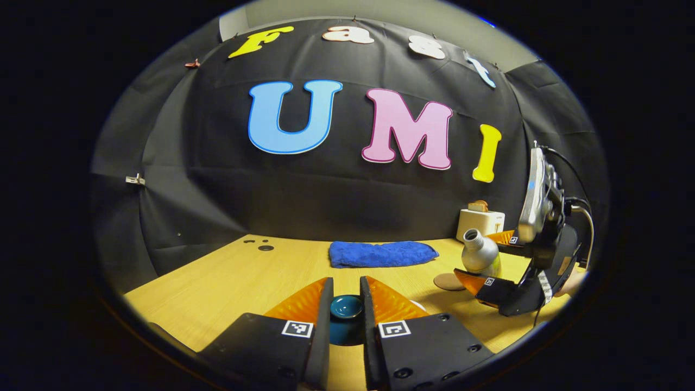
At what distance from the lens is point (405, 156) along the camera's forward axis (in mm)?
570

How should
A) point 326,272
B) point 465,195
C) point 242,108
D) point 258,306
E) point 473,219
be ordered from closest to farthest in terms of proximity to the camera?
point 258,306, point 326,272, point 242,108, point 473,219, point 465,195

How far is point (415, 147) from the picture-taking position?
1.850ft

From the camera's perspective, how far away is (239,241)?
1.739 ft

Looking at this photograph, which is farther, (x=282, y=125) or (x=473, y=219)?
(x=473, y=219)

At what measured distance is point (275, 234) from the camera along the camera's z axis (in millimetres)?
620

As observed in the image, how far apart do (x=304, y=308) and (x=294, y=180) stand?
0.53 m

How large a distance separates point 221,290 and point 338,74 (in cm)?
80.1

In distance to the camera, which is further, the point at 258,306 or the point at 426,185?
the point at 426,185

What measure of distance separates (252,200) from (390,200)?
0.50 meters

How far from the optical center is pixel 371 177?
0.58 m

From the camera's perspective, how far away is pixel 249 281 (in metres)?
0.29

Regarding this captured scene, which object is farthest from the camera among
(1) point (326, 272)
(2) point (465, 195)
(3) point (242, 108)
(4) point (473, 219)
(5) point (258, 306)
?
(2) point (465, 195)

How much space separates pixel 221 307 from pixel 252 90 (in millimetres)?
726

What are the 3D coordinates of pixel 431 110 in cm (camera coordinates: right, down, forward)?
(33.7, -40.5, 54.0)

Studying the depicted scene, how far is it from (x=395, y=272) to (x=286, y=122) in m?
0.61

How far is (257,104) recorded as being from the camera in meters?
0.46

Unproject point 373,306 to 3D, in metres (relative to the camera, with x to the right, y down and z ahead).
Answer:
(0.017, 0.074, 0.088)

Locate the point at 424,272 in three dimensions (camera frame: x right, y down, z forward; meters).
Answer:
(0.207, 0.214, 0.390)

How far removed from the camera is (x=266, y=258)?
1.414 feet

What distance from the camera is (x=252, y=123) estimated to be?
473 millimetres

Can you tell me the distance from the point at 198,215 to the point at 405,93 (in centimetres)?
96.2
